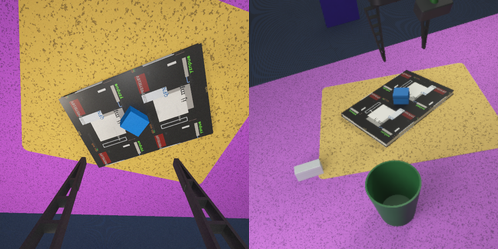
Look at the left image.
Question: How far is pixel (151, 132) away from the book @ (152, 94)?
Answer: Approximately 74 mm

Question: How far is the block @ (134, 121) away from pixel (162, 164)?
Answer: Approximately 147 mm

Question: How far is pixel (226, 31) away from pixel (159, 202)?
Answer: Approximately 388 mm

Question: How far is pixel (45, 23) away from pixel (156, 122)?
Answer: Approximately 233 mm

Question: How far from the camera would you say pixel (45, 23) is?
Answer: Approximately 223 mm

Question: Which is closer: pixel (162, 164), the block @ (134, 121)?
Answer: The block @ (134, 121)

